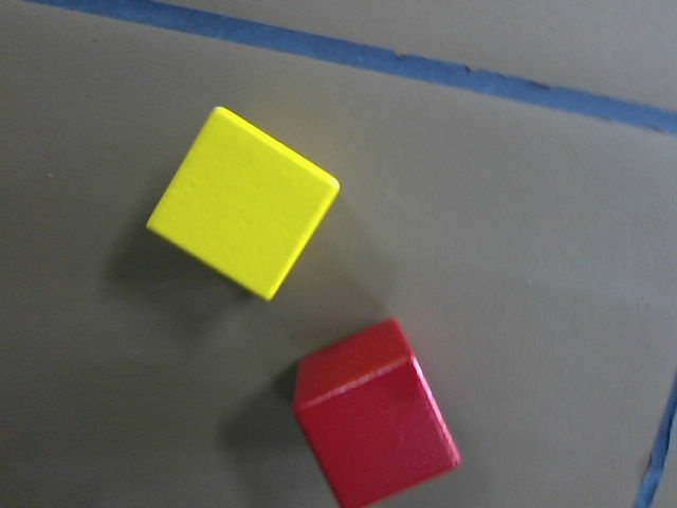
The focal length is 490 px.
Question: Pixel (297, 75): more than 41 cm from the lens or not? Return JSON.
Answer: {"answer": false}

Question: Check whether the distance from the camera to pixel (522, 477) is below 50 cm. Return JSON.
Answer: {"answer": true}

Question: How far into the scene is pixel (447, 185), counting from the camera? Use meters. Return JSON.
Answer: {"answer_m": 0.22}

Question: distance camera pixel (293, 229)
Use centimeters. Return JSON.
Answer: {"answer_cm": 17}

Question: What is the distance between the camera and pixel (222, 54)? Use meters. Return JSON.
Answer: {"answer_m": 0.21}

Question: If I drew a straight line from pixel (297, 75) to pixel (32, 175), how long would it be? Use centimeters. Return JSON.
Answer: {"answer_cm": 12}

